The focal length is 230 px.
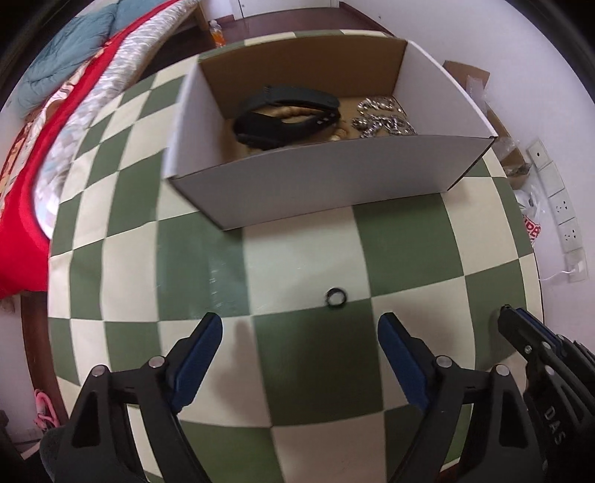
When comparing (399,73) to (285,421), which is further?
(399,73)

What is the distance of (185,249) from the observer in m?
0.155

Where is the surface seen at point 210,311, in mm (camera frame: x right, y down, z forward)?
(-60, 40, 143)

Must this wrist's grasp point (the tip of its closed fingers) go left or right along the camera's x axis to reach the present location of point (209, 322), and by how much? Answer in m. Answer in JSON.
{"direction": "left", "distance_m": 0.043}

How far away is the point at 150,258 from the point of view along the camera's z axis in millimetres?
156

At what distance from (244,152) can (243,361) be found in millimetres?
156

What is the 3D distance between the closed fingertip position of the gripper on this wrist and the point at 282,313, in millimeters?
15

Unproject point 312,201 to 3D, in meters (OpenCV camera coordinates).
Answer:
(0.008, -0.031, 0.139)

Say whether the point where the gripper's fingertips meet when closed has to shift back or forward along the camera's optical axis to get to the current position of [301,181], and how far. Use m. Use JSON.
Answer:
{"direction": "back", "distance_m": 0.018}

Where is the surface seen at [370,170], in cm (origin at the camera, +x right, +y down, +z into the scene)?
(3.8, -4.4, 11.2)

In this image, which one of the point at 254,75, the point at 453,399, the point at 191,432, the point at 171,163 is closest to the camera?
the point at 453,399

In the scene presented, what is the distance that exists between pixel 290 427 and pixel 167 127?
298 millimetres

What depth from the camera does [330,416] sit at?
0.121 meters

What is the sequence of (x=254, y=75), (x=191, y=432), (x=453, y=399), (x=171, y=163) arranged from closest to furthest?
(x=453, y=399), (x=171, y=163), (x=191, y=432), (x=254, y=75)

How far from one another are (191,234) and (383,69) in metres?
0.220

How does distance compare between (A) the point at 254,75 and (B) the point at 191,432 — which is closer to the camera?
(B) the point at 191,432

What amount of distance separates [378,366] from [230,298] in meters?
0.107

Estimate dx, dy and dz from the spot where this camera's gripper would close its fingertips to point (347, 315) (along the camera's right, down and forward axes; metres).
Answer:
(0.031, 0.005, 0.007)

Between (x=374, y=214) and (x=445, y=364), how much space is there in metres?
0.110

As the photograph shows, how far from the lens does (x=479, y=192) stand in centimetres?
15.1

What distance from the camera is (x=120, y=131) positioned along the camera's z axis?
20.5cm

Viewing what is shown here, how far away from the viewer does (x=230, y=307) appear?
0.143m

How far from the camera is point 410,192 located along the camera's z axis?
0.146 meters

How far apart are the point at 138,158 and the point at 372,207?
0.237 m

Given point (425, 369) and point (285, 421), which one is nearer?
point (425, 369)

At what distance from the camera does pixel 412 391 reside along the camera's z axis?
0.067 metres

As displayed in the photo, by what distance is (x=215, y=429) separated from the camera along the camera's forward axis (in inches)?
4.77
